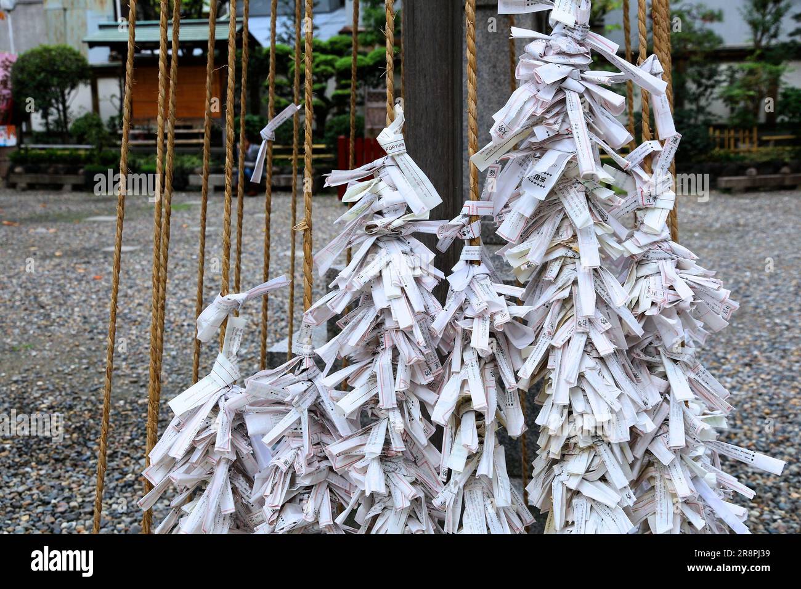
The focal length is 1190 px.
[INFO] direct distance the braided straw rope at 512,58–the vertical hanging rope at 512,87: 38 millimeters
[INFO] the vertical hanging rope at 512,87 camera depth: 1193 millimeters
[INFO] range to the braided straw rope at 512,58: 1163 millimeters
